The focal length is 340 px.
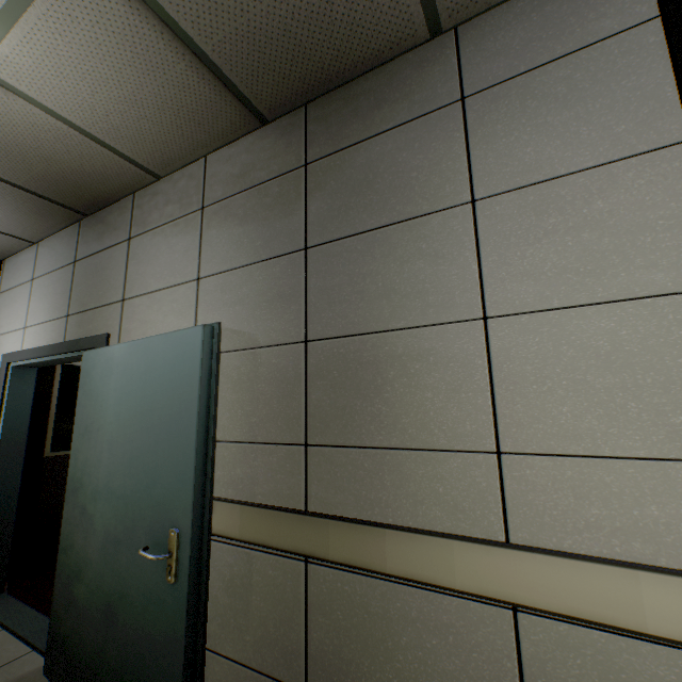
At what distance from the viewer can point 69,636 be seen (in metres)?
2.00

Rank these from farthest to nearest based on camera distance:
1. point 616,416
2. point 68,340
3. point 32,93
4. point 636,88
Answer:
1. point 68,340
2. point 32,93
3. point 636,88
4. point 616,416

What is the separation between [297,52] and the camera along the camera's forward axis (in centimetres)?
162

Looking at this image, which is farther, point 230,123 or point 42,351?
point 42,351

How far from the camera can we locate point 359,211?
164cm

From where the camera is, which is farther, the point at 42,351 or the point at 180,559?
the point at 42,351

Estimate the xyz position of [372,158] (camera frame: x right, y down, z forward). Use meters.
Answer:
(0.15, -0.88, 1.65)

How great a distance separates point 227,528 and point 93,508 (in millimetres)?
1037

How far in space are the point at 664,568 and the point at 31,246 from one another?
5089 mm

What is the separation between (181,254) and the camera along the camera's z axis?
226 centimetres

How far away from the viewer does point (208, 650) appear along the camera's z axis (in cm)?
167

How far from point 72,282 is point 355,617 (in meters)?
3.28

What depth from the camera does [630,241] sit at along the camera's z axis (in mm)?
1110

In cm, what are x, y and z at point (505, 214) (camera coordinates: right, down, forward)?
(63, -49, 131)

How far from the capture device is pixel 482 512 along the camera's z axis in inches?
47.0

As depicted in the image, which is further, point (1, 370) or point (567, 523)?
point (1, 370)

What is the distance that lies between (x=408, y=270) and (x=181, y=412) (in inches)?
51.2

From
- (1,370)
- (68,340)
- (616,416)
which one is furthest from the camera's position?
(1,370)

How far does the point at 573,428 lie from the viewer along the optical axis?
1.11 m

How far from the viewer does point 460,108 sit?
1.47 m

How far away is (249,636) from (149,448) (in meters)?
1.02

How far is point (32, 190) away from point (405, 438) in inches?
129

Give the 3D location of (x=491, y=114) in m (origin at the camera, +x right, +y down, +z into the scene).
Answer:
(0.62, -0.93, 1.40)
